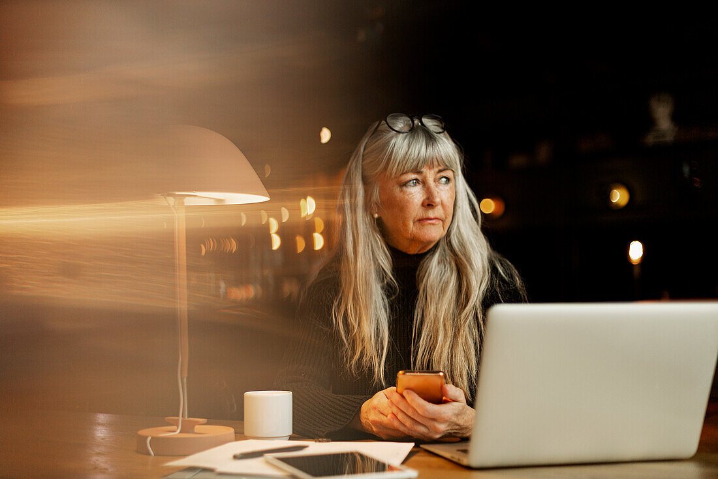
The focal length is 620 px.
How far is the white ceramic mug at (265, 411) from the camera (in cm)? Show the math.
Edges: (243, 414), (292, 414)
Real size across the line of sight ~ 9.2 cm
Size in pixels = 292 - 243 = 49 px
Distance from the camera = focal length * real size / size in pixels = 620 * 9.2 / 49 = 116.4 cm
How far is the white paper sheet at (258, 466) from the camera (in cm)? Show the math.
Edges: (176, 459), (405, 458)
Real size across the line of sight ~ 35.3 cm
Size in pixels = sqrt((405 - 176)**2 + (459 - 458)**2) = 229 px
Distance from the camera = focal length * real size / size in pixels = 620 * 35.3 / 229 = 95.6 cm
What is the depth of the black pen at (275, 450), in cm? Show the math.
Edges: (232, 457), (308, 446)
Real size across the line of sight ~ 11.7 cm
Size in pixels = sqrt((308 - 232)**2 + (457 - 446)**2) = 77 px
Distance from the camera = focal length * real size / size in pixels = 620 * 11.7 / 77 = 94.2 cm
